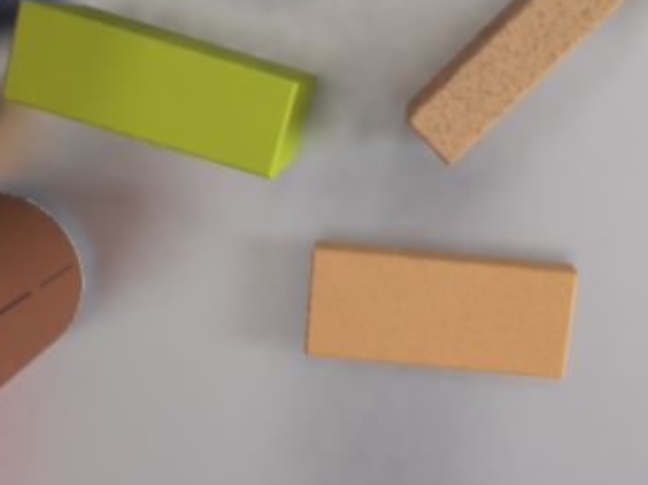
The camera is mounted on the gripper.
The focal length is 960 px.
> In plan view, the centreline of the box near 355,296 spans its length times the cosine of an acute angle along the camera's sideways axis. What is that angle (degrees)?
4 degrees
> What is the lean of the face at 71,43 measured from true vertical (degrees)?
90 degrees
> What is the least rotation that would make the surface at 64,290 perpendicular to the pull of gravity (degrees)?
90 degrees
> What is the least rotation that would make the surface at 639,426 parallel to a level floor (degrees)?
0 degrees
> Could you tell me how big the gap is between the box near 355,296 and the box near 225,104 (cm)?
2.6 centimeters
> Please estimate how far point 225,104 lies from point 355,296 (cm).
7.5 centimeters
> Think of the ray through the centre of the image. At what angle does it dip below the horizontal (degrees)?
77 degrees
